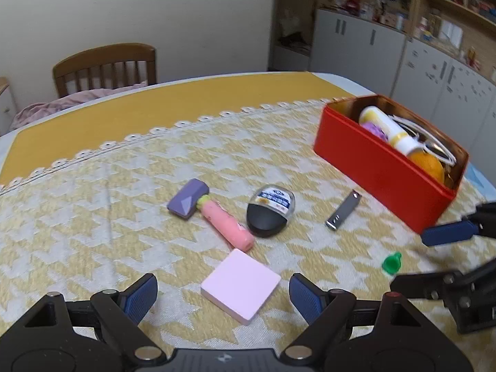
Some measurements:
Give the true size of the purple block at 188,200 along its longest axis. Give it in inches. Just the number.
1.5
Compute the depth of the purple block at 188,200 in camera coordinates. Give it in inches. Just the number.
8.6
